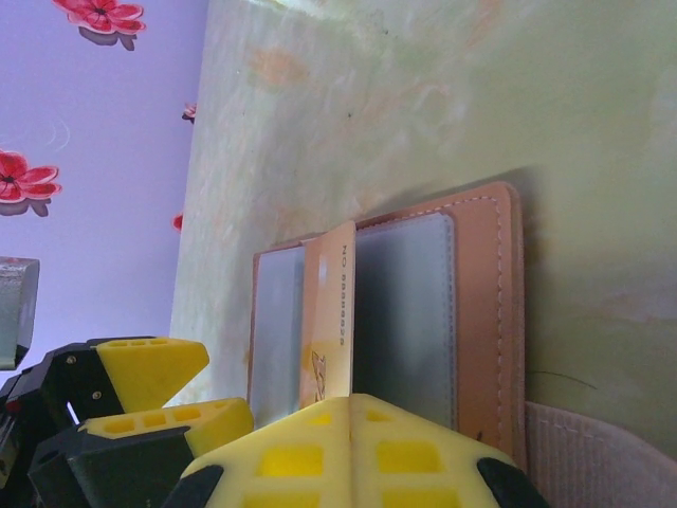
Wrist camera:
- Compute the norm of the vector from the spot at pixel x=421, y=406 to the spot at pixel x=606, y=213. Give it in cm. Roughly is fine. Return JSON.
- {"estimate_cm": 6}
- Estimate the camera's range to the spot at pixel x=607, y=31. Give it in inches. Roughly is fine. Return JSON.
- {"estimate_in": 3}
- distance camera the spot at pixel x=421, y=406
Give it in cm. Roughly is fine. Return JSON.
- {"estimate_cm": 9}
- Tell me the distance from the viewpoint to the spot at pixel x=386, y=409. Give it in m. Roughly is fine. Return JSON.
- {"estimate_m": 0.08}
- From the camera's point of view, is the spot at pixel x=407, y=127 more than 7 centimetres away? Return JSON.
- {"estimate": true}
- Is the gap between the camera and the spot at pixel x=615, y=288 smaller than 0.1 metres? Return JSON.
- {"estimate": true}
